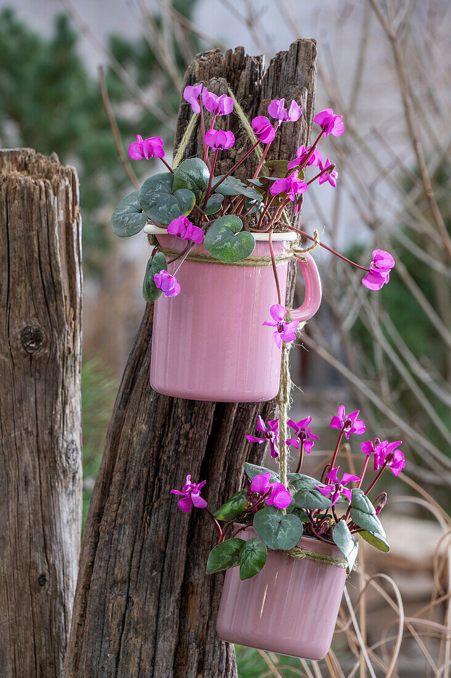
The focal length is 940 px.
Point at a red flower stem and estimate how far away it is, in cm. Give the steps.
Position in the image: (328, 249)
Edge pixels: (287, 224), (368, 272)
Size in the image = sqrt((368 - 287)**2 + (272 - 224)**2) = 94 px
Actual size ~ 5.7 cm
Depth = focal length * actual size / size in the image = 940 * 5.7 / 94 = 57.0 cm
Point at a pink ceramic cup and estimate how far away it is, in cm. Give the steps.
Position in the image: (223, 326)
Edge pixels: (174, 397), (289, 232)
Size in the image = sqrt((289 - 174)**2 + (397 - 232)**2) = 201 px
Actual size ~ 12.1 cm
Depth = focal length * actual size / size in the image = 940 * 12.1 / 201 = 56.6 cm
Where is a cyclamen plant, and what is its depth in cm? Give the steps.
Position in the image: (231, 196)
Edge pixels: (115, 209), (335, 184)
Size in the image = sqrt((335 - 115)**2 + (209 - 184)**2) = 221 px
Actual size ~ 13.0 cm
Depth = focal length * actual size / size in the image = 940 * 13.0 / 221 = 55.3 cm
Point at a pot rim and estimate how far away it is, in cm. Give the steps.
Position in the image: (257, 236)
Edge pixels: (142, 229), (296, 237)
Size in the image = sqrt((296 - 142)**2 + (237 - 229)**2) = 154 px
Actual size ~ 9.3 cm
Depth = focal length * actual size / size in the image = 940 * 9.3 / 154 = 56.8 cm
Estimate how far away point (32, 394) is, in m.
0.700
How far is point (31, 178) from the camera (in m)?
0.688
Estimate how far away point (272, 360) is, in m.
0.582
